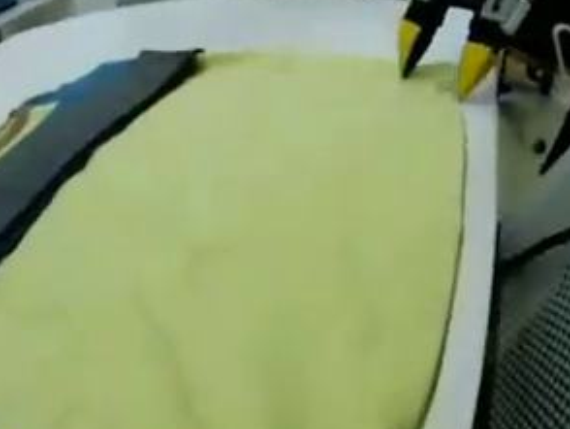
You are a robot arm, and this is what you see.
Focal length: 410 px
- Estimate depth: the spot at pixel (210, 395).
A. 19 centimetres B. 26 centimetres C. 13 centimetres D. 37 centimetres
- C.
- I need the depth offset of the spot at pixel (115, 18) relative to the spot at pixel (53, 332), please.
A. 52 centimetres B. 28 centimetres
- A.
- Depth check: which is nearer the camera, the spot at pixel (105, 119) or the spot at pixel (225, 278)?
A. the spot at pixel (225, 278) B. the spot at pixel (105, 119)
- A.
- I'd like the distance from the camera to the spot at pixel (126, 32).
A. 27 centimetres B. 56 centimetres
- B.
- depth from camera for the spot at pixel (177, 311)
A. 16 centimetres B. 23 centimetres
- A.
